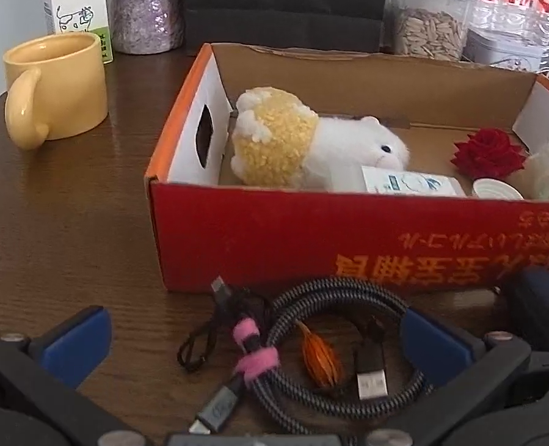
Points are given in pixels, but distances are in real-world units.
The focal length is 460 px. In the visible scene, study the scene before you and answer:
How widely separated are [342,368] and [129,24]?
0.53 meters

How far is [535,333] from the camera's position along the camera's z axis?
7.22 inches

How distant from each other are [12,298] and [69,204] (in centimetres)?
9.1

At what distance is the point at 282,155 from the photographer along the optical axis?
0.28 m

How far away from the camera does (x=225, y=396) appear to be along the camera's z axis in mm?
186

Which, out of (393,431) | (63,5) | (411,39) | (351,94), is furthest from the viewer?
(411,39)

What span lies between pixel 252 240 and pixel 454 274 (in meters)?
0.11

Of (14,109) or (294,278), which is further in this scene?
(14,109)

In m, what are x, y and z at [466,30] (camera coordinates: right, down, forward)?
(0.269, -0.263, 0.554)

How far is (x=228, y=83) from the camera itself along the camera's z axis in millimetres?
398

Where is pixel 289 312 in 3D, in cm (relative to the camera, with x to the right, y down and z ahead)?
(0.7, 4.2, 21.1)

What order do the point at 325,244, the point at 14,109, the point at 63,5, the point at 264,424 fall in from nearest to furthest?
the point at 264,424, the point at 325,244, the point at 14,109, the point at 63,5

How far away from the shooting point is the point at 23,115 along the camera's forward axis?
0.31 meters

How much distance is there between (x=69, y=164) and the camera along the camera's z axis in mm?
345

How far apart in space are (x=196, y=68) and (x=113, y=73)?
248mm

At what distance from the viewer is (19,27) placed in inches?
25.08

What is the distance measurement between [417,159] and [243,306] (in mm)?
232

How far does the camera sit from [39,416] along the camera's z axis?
6.6cm

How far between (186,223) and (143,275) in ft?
0.21

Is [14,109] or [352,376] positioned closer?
[352,376]

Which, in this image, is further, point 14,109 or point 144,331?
point 14,109

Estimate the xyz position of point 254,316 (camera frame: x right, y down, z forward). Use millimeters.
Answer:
(-9, 42, 204)

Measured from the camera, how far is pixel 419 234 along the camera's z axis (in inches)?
8.32
